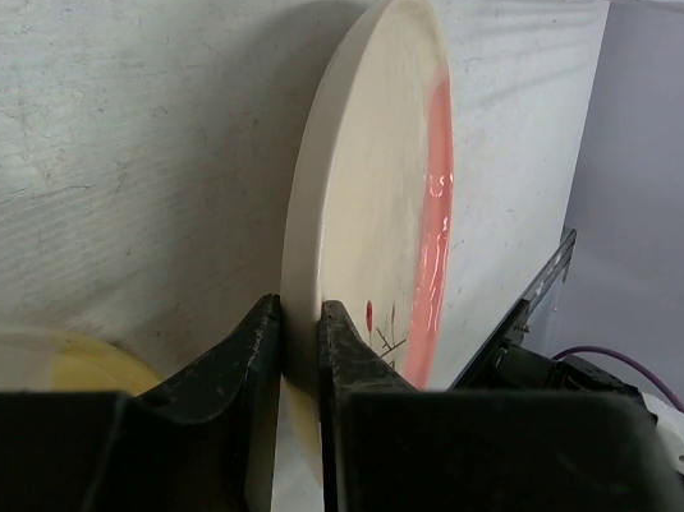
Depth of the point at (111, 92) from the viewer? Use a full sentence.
From where the picture was taken, the point at (111, 92) is about 13.5 centimeters away.
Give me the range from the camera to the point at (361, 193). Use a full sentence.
The distance between the lens and the point at (361, 193) is 21.9 centimeters.
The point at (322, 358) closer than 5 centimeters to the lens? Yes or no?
No
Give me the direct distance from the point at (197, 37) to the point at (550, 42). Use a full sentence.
In the real scene, the point at (197, 37) and the point at (550, 42) are separated by 36.9 centimeters, point to point.
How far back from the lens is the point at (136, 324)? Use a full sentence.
From the viewpoint of this photo, the point at (136, 324) is 16.4 centimeters away.
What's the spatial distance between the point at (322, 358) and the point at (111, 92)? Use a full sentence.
The distance of the point at (322, 358) from the point at (111, 92) is about 9.5 centimeters.
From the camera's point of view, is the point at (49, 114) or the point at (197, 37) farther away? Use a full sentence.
In terms of distance to the camera, between the point at (197, 37) and the point at (49, 114) the larger belongs to the point at (197, 37).
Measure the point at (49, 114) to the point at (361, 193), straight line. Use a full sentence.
A string stretched from the point at (49, 114) to the point at (361, 193) would measure 12.7 centimeters.
